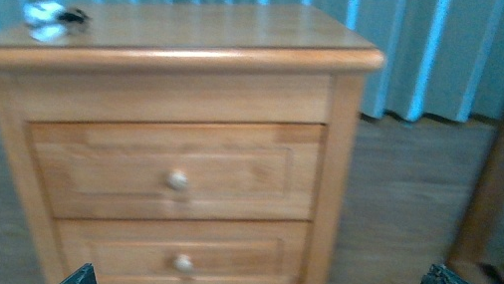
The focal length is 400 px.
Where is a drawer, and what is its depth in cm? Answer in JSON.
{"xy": [106, 171], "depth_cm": 52.4}
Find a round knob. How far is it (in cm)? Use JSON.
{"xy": [176, 179], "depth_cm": 52.0}
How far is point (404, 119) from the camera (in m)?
1.546
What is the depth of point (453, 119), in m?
1.512
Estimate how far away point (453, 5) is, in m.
1.346
